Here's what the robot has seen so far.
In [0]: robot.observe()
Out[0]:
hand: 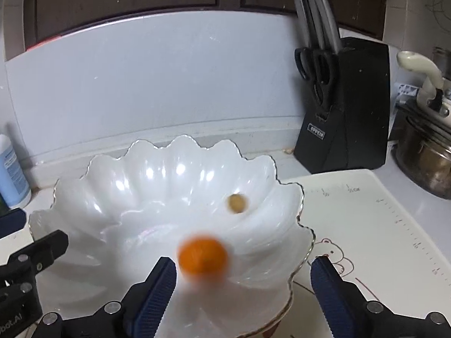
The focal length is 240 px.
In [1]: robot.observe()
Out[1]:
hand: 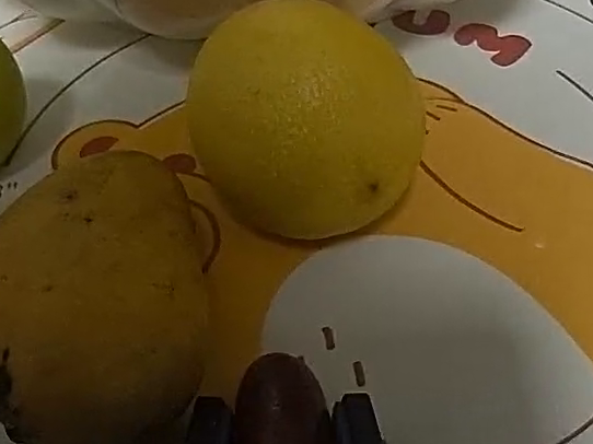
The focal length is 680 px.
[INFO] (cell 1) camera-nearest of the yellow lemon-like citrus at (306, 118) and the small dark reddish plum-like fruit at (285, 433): The small dark reddish plum-like fruit.
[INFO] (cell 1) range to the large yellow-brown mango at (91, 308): 110 mm.
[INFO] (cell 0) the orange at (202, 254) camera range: 240 mm.
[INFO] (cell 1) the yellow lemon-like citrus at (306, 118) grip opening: 51 mm.
